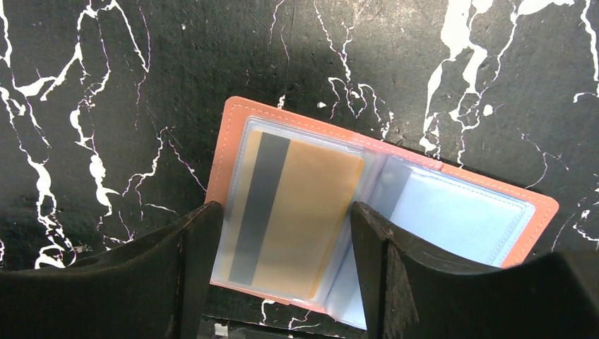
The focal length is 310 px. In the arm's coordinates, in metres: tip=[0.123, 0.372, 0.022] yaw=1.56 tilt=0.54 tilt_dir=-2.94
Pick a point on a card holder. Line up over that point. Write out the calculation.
Card holder: at (296, 166)
Where the gripper would land: (285, 204)
Error right in the picture ≈ 0.006 m
Error up in the picture ≈ 0.020 m
Picture right, in the arm's axes = (cos(yaw), sin(yaw)) = (cos(1.56), sin(1.56)) = (0.011, 1.000)
Picture up, in the arm's axes = (-sin(yaw), cos(yaw)) = (-1.000, 0.011)
Move = error right × picture right + error up × picture up = 0.006 × (0.011, 1.000) + 0.020 × (-1.000, 0.011) = (-0.020, 0.006) m
Target = tip + move = (0.123, 0.372) + (-0.020, 0.006) = (0.103, 0.378) m
Distance to move = √((-0.020)² + 0.006²) = 0.021 m
Lined up already (within 0.02 m)? 0.021 ≥ 0.02, so no
